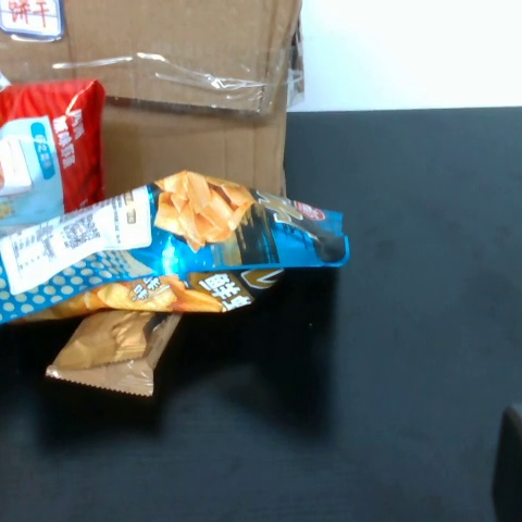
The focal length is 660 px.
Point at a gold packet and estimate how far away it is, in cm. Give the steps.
Position in the image: (116, 347)
Endpoints: (104, 389), (119, 311)
Apparent size = √((119 - 104)² + (389 - 311)²) = 79 px
Actual size ≈ 4.4 cm
Depth = focal length × actual size / apparent size = 660 × 4.4 / 79 = 36.8 cm
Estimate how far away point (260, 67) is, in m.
0.38
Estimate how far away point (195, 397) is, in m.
0.36
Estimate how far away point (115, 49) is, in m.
0.37
